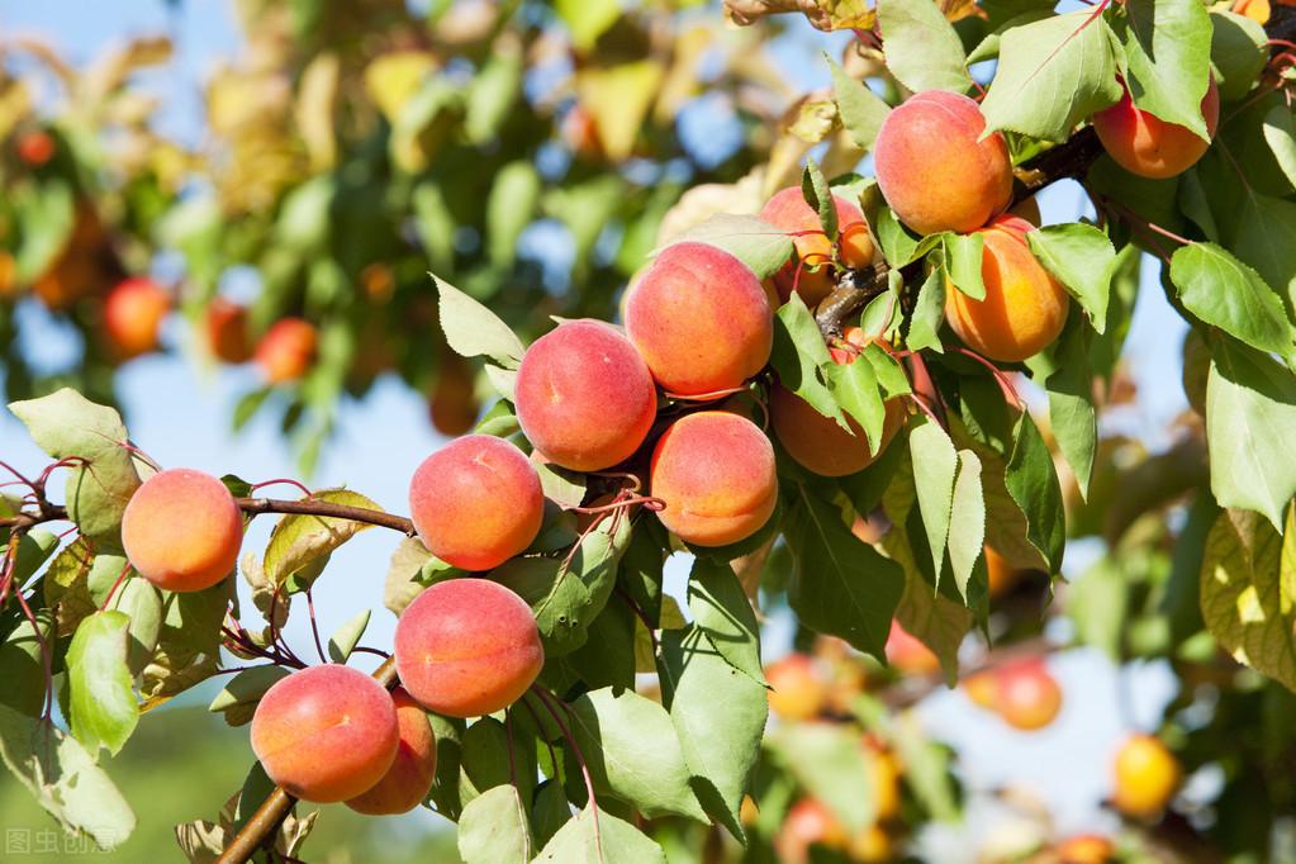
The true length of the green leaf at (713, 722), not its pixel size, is three inches.
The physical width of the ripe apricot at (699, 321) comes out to two inches.
